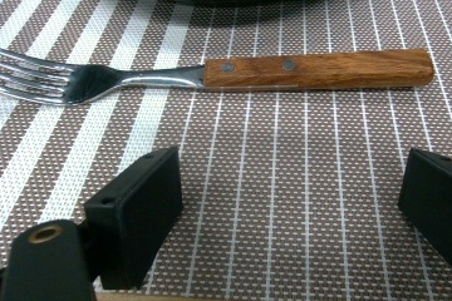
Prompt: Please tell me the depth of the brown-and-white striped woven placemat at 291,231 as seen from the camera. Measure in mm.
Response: 96 millimetres

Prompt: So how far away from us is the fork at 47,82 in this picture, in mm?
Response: 132 millimetres

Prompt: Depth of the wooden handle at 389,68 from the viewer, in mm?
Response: 116 millimetres

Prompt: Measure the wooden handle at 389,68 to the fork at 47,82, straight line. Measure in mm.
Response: 161 millimetres

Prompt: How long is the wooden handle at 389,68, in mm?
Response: 97 millimetres

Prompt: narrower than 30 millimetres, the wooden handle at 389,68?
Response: yes

